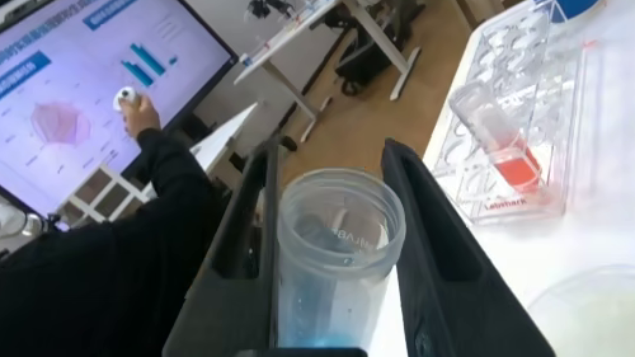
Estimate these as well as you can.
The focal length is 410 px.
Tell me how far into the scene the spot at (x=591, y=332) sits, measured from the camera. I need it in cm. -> I'd estimate 26.2 centimetres.
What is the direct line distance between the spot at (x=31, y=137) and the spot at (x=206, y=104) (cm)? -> The distance is about 134.8 centimetres.
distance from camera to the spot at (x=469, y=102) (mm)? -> Approximately 313 millimetres.
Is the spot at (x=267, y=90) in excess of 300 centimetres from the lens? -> yes
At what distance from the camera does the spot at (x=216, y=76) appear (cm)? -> Depth: 322.4 centimetres.
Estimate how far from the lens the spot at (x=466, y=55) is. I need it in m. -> Maybe 0.643 metres.
